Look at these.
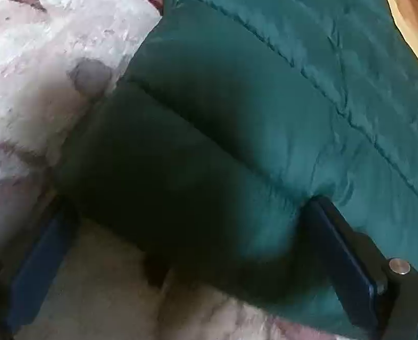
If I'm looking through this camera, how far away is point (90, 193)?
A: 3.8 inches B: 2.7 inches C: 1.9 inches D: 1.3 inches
A
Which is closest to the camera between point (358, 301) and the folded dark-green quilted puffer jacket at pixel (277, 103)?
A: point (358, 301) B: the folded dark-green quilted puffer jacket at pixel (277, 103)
A
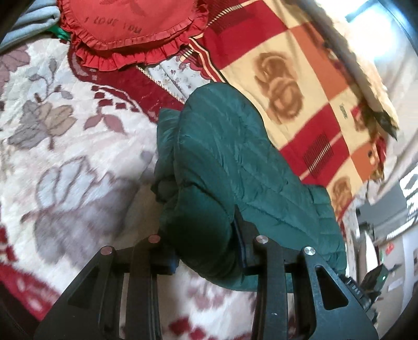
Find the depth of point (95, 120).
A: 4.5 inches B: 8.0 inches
B
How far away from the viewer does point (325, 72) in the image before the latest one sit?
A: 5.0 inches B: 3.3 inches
A
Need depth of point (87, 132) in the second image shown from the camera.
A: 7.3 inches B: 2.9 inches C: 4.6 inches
A
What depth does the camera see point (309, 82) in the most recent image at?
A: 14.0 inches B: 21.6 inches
A
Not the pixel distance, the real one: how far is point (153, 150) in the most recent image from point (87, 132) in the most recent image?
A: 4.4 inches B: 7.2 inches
A
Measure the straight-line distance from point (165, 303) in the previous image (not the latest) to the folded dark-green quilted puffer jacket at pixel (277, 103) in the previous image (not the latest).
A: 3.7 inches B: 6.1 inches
A
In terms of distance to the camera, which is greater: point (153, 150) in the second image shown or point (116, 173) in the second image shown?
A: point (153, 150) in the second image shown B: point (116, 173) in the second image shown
A
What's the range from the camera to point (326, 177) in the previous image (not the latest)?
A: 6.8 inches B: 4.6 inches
B
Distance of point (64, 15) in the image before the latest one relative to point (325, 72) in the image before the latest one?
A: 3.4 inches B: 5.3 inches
B
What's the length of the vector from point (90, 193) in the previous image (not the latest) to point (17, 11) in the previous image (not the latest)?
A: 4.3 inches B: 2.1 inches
A
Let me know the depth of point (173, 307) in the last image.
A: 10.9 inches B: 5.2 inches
B
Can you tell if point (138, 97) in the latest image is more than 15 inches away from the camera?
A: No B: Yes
A
